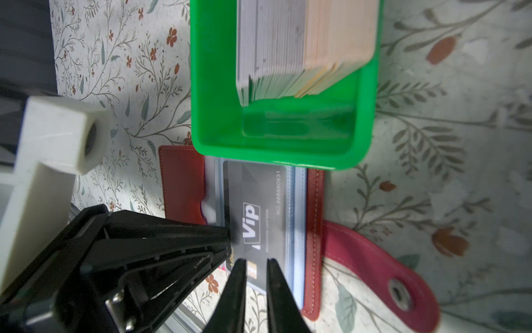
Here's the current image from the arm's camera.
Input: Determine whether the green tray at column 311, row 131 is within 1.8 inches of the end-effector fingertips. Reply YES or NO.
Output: NO
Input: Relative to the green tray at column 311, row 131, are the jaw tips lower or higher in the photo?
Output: lower
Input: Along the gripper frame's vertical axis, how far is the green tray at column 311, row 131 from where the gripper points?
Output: 2.1 inches up
